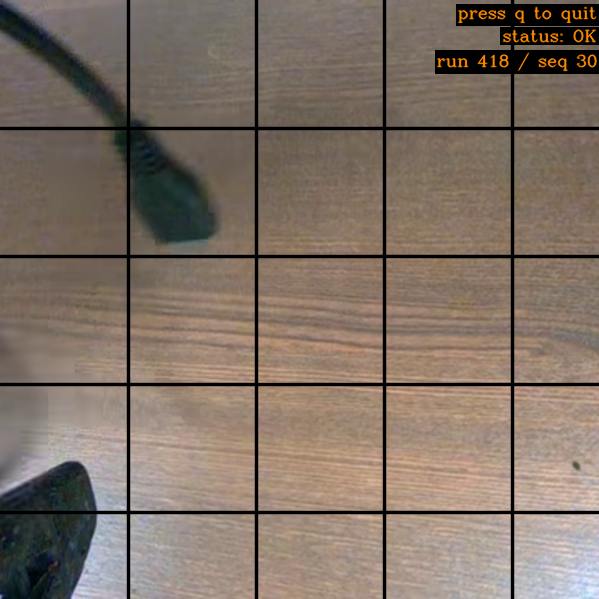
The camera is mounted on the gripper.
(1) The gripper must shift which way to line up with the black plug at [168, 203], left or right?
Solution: Pretty sure it's left.
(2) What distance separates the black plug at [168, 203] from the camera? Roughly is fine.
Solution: Depth: 391 mm.
